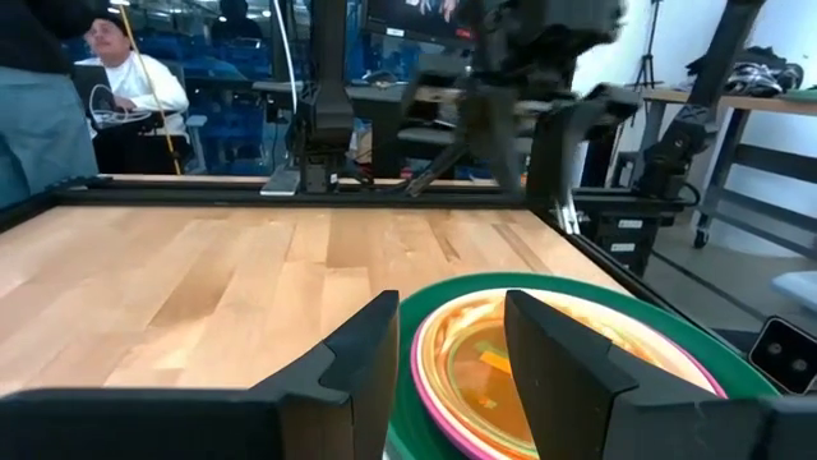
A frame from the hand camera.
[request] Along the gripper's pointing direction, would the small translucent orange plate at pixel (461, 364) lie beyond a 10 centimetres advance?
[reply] Yes.
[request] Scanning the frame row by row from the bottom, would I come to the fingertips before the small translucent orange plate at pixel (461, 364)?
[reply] No.
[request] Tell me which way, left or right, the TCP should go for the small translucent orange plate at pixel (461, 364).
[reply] I'd say right.
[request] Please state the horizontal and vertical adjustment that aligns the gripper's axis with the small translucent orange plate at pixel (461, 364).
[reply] It's 2.2 centimetres to the right and 12.0 centimetres down.
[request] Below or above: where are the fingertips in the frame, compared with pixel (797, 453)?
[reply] In the frame, the fingertips are above pixel (797, 453).
